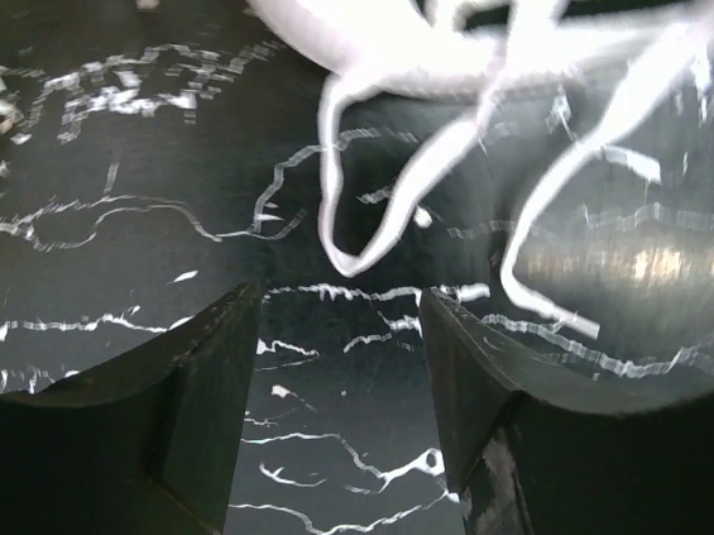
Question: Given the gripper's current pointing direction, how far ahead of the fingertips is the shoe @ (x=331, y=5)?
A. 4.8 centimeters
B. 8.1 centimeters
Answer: A

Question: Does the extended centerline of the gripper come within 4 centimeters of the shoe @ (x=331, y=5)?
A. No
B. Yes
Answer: A

